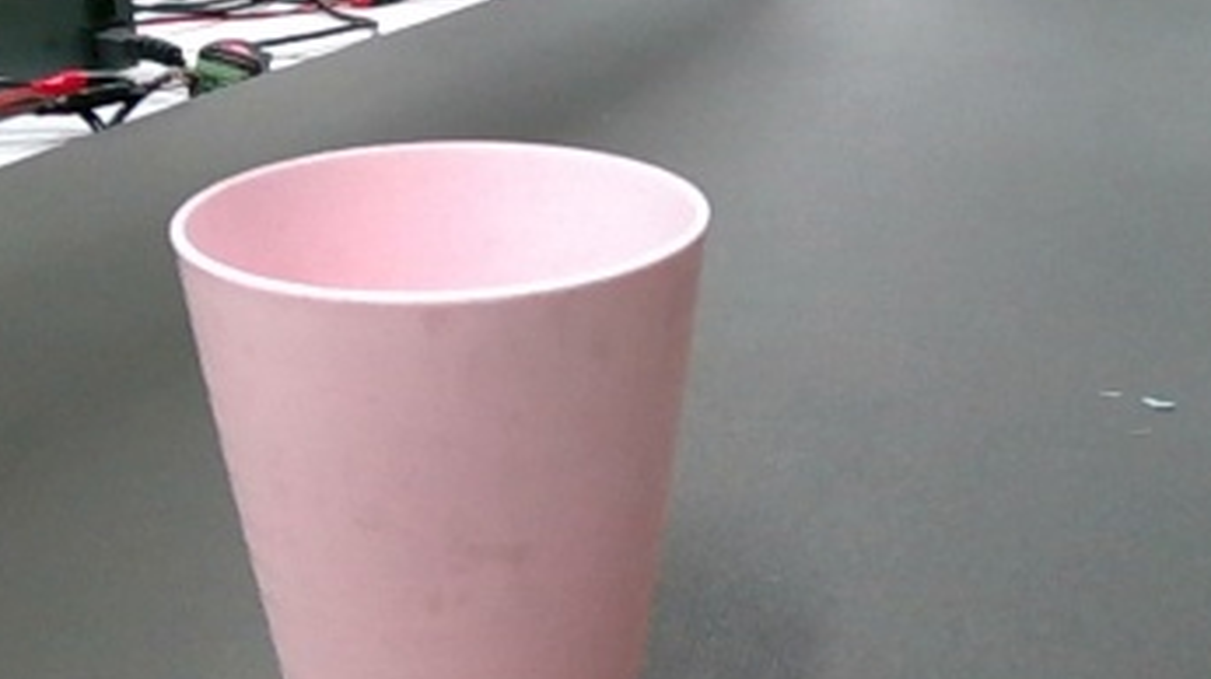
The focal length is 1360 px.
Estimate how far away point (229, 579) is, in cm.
25.3
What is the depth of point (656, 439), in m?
0.189
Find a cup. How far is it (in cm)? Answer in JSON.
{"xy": [449, 456], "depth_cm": 16.9}
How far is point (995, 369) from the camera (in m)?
0.348
